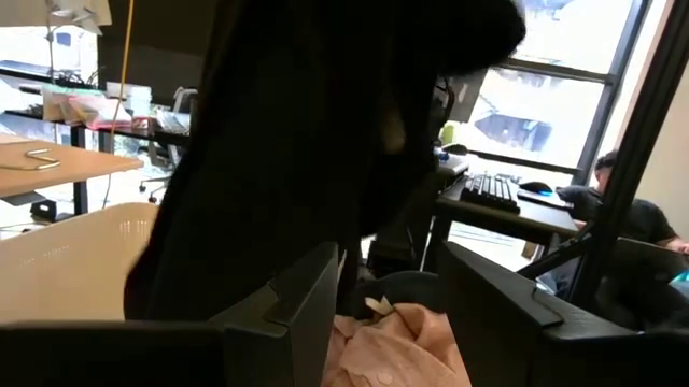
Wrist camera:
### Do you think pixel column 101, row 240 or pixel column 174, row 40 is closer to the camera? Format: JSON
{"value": "pixel column 101, row 240"}

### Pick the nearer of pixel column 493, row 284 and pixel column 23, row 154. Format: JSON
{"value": "pixel column 493, row 284"}

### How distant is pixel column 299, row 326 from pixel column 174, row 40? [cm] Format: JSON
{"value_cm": 352.4}

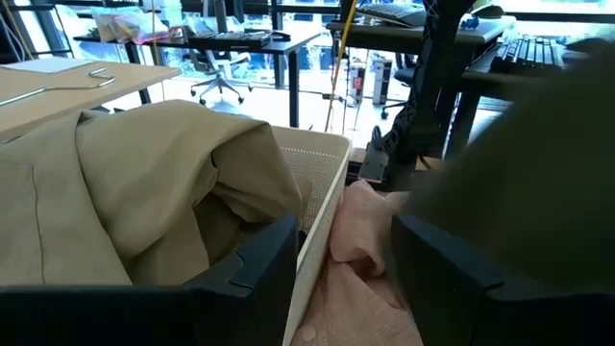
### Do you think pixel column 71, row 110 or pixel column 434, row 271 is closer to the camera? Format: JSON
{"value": "pixel column 434, row 271"}

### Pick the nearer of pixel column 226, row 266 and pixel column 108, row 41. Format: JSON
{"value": "pixel column 226, row 266"}

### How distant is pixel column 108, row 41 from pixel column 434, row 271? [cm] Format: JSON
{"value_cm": 250.4}

